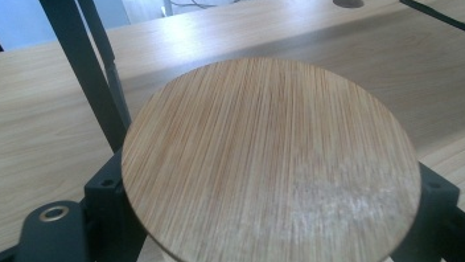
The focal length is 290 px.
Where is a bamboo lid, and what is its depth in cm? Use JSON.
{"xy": [271, 172], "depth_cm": 5.7}
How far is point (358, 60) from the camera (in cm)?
34.4
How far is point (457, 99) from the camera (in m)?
0.29
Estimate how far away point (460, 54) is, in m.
0.35
